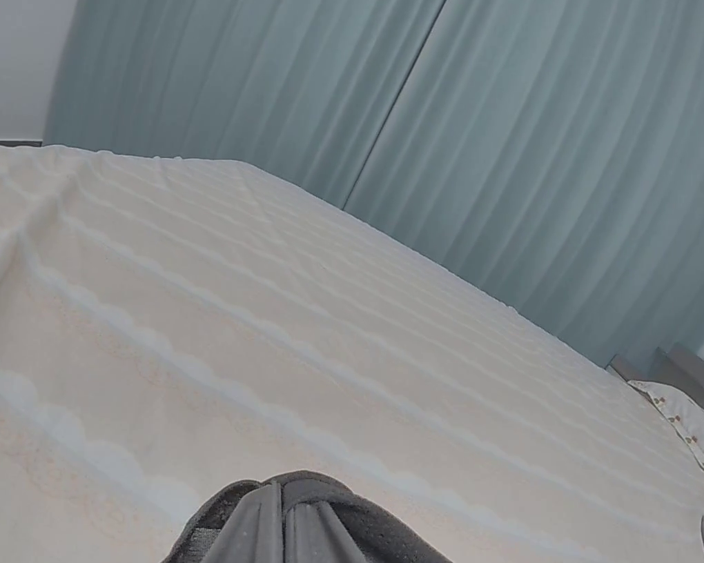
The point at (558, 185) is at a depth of 121 centimeters.
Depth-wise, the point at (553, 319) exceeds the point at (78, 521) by 125 centimeters.
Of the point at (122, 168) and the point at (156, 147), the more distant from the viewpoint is the point at (156, 147).
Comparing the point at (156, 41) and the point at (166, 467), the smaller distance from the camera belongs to the point at (166, 467).
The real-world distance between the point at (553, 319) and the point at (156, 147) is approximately 177 centimeters.
